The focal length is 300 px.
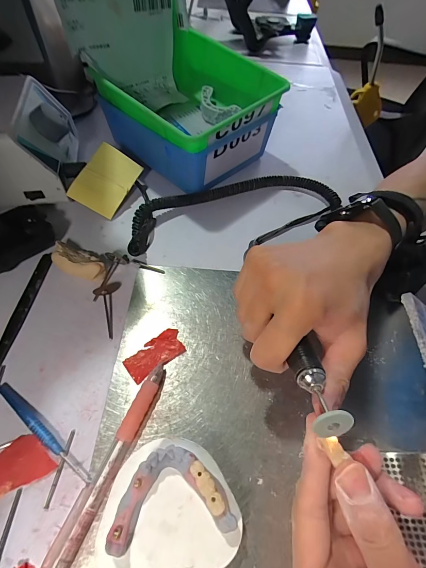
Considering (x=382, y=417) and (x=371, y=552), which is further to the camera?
(x=382, y=417)

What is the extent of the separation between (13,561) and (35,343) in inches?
5.34

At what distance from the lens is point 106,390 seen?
227 millimetres

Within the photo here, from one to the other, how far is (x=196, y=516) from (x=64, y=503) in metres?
0.084

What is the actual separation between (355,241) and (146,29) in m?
0.327

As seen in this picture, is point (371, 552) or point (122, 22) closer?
point (371, 552)

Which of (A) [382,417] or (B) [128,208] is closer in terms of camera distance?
(A) [382,417]

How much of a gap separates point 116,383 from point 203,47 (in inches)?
15.02

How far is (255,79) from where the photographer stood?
1.137ft

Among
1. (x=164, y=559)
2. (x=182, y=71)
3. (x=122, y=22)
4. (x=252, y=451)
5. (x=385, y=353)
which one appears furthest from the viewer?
(x=182, y=71)

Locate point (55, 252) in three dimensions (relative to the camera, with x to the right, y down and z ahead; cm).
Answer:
(-14.2, -2.9, 27.3)

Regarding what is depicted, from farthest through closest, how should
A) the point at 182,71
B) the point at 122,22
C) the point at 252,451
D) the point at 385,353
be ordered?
the point at 182,71 → the point at 122,22 → the point at 385,353 → the point at 252,451

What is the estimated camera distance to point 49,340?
0.248 m

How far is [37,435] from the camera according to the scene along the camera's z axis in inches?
8.01

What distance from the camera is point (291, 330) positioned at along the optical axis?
17.4 cm

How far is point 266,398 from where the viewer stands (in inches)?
8.92

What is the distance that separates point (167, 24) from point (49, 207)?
24.6 centimetres

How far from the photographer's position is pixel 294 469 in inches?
7.94

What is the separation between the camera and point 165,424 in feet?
0.701

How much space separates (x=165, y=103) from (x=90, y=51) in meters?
0.096

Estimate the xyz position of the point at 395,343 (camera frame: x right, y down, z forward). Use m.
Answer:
(0.157, 0.051, 0.260)

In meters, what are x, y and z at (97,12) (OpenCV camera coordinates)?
(-0.113, -0.265, 0.295)

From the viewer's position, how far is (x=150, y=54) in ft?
1.168
